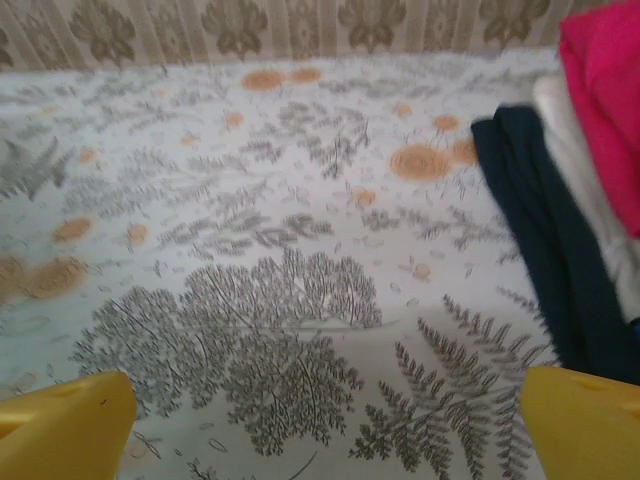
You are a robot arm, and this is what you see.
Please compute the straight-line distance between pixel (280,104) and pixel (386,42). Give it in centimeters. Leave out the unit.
16.0
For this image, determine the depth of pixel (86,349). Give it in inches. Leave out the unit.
7.6
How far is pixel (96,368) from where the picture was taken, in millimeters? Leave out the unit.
187
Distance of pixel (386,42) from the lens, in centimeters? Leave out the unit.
41.2
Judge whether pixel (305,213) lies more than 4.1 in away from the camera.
yes
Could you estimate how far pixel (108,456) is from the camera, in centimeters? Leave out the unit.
8.4
